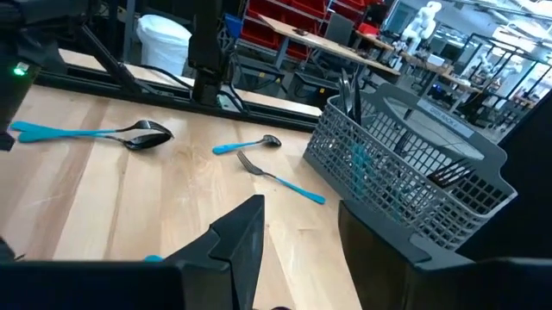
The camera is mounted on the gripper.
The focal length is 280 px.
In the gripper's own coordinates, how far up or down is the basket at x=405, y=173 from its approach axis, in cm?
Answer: down 11.7 centimetres
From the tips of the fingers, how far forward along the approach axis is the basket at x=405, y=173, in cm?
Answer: ~28.8 centimetres
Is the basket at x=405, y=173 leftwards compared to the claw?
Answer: no
